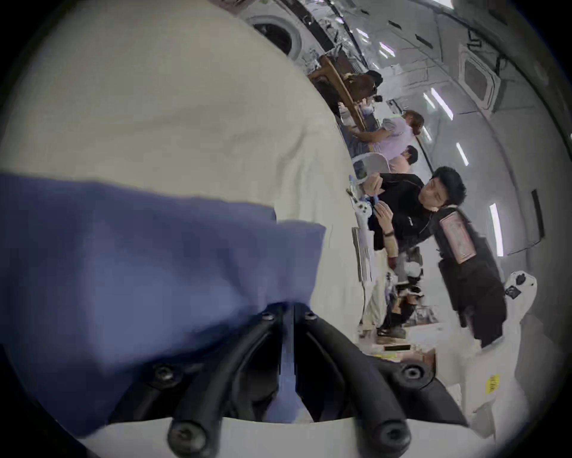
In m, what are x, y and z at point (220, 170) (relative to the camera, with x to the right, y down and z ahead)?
(-0.058, -0.052, 0.136)

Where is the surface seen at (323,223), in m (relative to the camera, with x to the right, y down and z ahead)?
(0.068, -0.010, 0.299)

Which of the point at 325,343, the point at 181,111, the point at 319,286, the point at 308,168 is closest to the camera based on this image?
the point at 325,343

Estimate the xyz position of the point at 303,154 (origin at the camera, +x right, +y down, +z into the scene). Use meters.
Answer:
(0.032, -0.140, 0.293)

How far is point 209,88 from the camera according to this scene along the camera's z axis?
136mm

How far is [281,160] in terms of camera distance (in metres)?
0.225

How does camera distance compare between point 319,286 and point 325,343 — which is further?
point 319,286

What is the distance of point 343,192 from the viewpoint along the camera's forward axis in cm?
46.8

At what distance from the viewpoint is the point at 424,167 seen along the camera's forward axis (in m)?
5.820

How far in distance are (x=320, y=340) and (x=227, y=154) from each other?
16.3 centimetres

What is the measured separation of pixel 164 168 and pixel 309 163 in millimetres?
260

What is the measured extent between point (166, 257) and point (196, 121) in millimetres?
123

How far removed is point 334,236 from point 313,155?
175mm

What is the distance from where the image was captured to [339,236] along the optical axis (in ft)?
1.181

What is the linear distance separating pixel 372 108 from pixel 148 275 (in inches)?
85.97

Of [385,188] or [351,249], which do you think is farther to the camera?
[385,188]

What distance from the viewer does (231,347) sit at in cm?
6.3

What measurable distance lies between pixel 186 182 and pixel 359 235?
517 mm

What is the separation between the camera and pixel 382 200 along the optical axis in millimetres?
895

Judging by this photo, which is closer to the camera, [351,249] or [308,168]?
[308,168]

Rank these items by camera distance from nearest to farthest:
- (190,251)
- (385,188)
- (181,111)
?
(190,251) < (181,111) < (385,188)

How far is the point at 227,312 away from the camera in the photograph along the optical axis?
0.093 metres

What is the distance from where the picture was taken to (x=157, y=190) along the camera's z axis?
0.088 m
